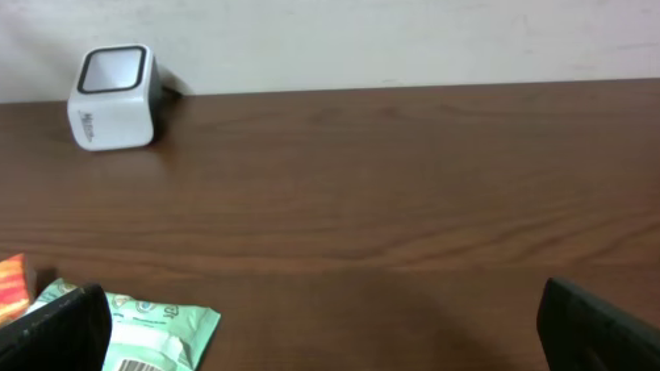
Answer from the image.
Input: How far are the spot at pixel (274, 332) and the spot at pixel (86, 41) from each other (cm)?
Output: 50.0 centimetres
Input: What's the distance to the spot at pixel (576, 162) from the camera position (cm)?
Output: 44.1 centimetres
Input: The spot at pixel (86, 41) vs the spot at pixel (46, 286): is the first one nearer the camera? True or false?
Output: false
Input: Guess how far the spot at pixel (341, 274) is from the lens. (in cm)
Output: 32.3 centimetres
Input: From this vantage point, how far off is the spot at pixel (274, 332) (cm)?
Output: 28.3 centimetres
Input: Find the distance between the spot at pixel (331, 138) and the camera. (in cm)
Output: 49.4 centimetres
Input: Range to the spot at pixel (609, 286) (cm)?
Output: 30.9 centimetres
